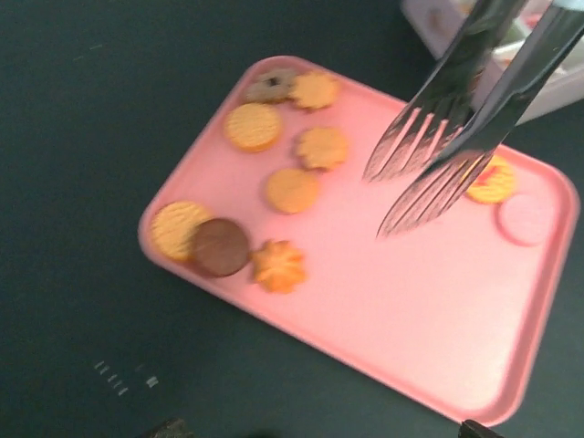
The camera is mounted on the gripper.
- If pixels are streamed from the bottom row upward, does the orange cookie seen at column 253, row 120 arrive after the pale pink cookie seen at column 525, row 213?
- yes
- Which should a helper touch first if told to work through the objects from right to left in this photo, the orange cookie seen at column 253, row 120 or the pale pink cookie seen at column 525, row 213?
- the pale pink cookie
- Is it false that the tray seen at column 420, row 305 sits left of the photo's centre?
- yes
- Dragging a cursor across the photo from the left edge to the right edge, which would it pass first, the dark brown cookie seen at column 221, row 239 or the pale pink cookie seen at column 525, row 213?
- the dark brown cookie
- In a top-to-bottom list of what's in the photo, would the pale pink cookie seen at column 525, row 213 be placed after the orange cookie seen at column 253, row 120?
- yes
